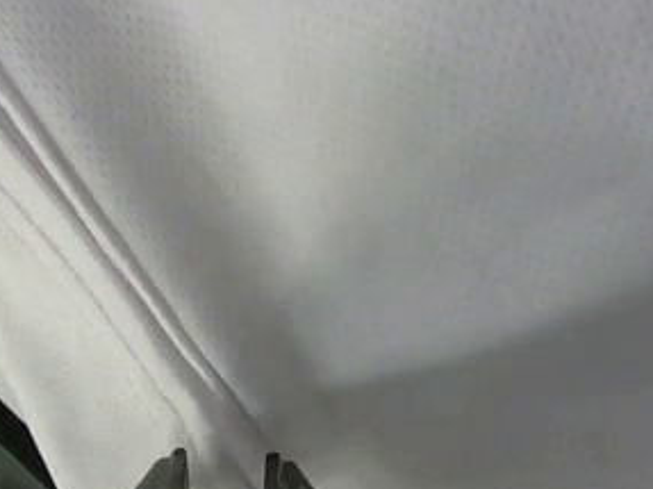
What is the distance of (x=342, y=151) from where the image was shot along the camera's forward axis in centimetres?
10.9

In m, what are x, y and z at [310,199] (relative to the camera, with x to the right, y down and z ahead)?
(-0.002, -0.006, 0.117)

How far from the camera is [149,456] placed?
0.523 feet

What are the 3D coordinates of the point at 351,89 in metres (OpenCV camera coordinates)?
(0.003, -0.017, 0.102)

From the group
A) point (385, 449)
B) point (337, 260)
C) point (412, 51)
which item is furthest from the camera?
point (385, 449)

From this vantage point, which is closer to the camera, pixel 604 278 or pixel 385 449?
pixel 604 278

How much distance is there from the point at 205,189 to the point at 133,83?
0.057ft

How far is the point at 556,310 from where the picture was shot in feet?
0.349

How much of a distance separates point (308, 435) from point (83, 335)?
0.141 feet

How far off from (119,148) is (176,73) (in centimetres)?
1.5

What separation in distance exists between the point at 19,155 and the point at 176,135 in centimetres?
2.8

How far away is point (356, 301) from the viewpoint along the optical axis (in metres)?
0.124

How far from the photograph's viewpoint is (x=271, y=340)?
0.137 m

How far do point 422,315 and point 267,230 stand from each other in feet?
0.079

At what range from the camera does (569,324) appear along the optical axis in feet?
0.349

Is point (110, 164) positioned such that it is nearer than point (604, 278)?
No

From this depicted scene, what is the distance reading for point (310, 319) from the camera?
13.1cm

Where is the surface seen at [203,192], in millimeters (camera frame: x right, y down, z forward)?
(-17, -7, 124)

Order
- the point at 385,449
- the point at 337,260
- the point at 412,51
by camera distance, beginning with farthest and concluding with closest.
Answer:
the point at 385,449
the point at 337,260
the point at 412,51

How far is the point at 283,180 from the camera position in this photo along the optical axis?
11.7 centimetres

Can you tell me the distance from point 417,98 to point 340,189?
0.062 ft

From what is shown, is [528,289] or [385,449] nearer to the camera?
[528,289]

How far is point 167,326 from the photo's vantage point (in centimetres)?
13.8
